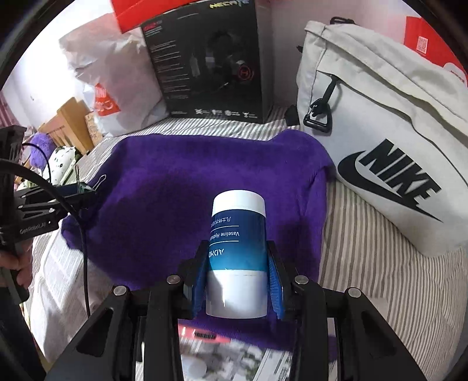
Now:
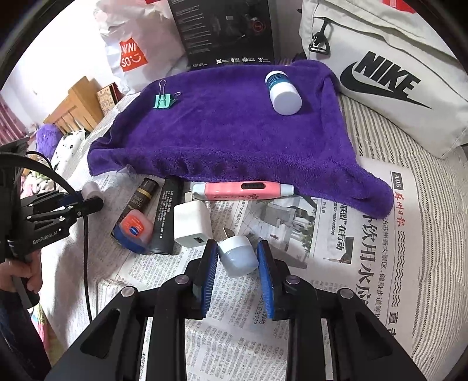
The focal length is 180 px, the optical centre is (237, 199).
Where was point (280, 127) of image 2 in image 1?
hidden
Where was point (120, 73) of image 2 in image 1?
[96, 116]
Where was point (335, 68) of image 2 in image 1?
[334, 153]
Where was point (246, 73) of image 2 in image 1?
[220, 149]
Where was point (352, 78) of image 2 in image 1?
[354, 170]
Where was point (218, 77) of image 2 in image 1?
[190, 149]
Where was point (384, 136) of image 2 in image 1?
[373, 250]
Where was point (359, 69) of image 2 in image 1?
[366, 162]
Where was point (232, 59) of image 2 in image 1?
[214, 111]
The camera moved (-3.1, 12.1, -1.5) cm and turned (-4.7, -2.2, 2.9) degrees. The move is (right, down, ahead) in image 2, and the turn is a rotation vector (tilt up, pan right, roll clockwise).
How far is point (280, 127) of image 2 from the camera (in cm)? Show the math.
Match in image 1: hidden, so can't triangulate
Estimated depth ≈ 19.2 cm
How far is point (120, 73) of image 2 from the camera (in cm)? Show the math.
Match in image 1: (96, 116)
Lens distortion: too large to triangulate
Estimated depth ≈ 31.1 cm
